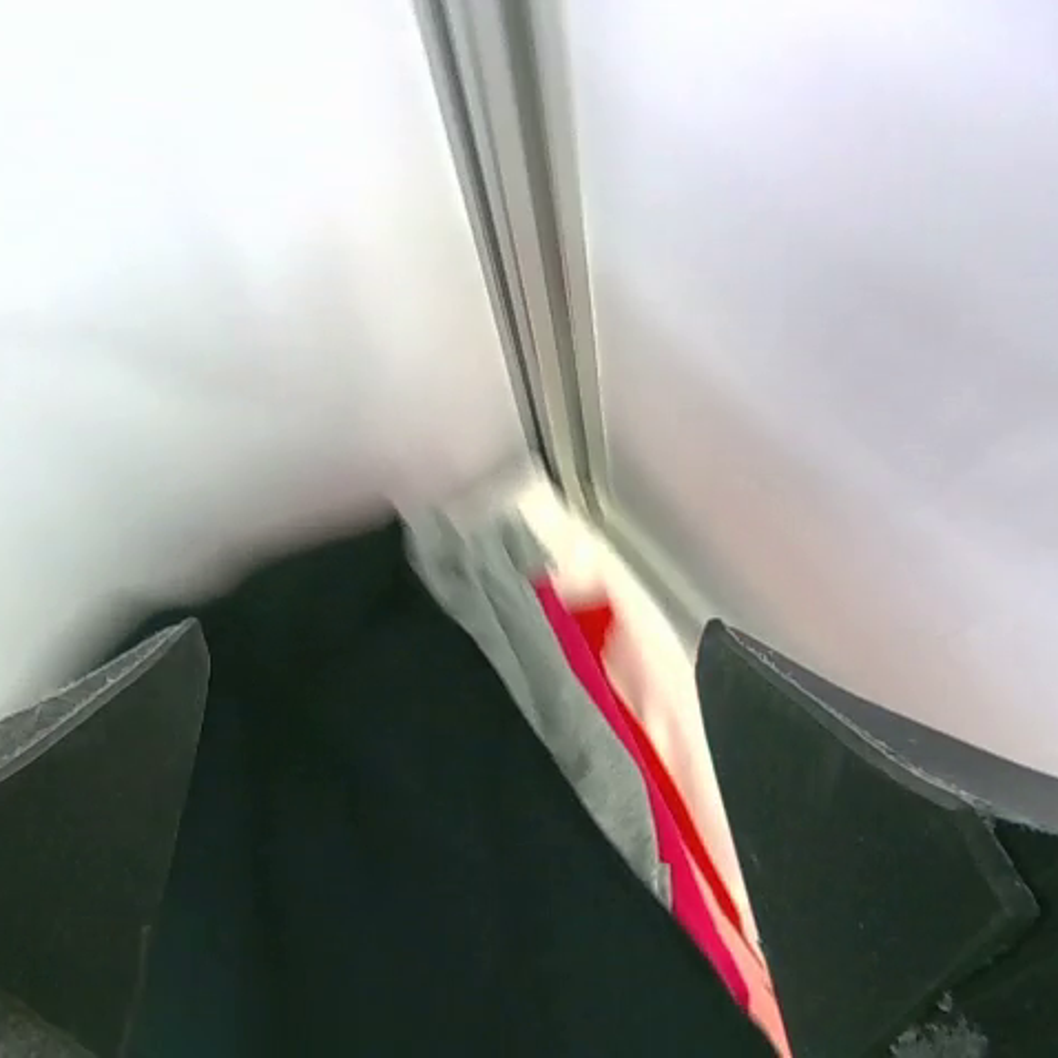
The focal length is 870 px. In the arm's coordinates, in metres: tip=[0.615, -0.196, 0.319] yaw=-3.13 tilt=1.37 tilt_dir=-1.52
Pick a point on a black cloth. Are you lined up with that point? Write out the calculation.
Black cloth: pixel (399, 886)
Going straight down, the gripper lands at: (561, 824)
Offset right in the image ≈ -0.055 m
Offset up in the image ≈ -0.019 m
Image right, in the arm's axes = (cos(yaw), sin(yaw)) = (cos(-3.13), sin(-3.13)) = (-1.000, -0.012)
Image up, in the arm's axes = (-sin(yaw), cos(yaw)) = (0.012, -1.000)
Move = offset right · image right + offset up · image up = -0.055 · (-1.000, -0.012) + (-0.019) · (0.012, -1.000) = (0.055, 0.020) m
Target = tip + move = (0.615, -0.196) + (0.055, 0.020) = (0.670, -0.176) m
Length of the move = √(0.055² + 0.020²) = 0.059 m
Lined up (within 0.02 m)? 0.059 ≥ 0.02, so no
